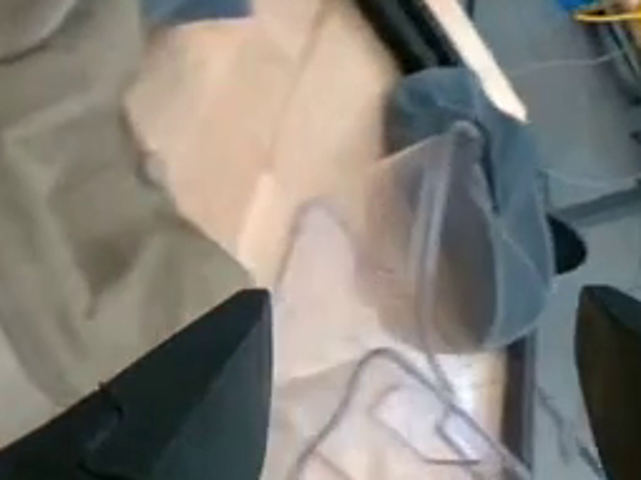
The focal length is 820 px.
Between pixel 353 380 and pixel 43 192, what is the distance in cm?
27.0

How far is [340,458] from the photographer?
0.458 m

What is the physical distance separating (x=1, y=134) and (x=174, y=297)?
3.71 inches

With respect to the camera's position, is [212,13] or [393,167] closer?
[212,13]

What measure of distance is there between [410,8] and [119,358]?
46.8cm

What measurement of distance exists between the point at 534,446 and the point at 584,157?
3447 mm

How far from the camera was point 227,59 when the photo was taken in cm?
46.3

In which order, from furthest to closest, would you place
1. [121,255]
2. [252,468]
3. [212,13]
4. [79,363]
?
[212,13] → [121,255] → [79,363] → [252,468]

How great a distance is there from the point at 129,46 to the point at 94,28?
0.053 feet

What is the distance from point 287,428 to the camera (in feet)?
1.397

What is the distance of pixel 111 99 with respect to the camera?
300 mm

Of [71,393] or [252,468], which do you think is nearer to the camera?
[252,468]

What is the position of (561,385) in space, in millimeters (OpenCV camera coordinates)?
(919, 549, 3097)

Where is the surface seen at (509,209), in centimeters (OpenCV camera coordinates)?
(15.7, -2.6, 66.7)

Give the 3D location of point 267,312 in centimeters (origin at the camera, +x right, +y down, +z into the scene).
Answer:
(-0.6, 0.9, 10.1)

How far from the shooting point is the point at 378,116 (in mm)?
602

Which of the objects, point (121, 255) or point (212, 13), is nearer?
point (121, 255)

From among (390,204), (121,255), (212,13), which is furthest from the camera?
(390,204)

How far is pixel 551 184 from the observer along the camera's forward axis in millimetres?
3361

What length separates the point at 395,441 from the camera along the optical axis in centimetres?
50.9

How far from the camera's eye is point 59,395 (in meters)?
0.268

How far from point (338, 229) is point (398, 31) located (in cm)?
20.0

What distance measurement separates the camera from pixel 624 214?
10.216ft
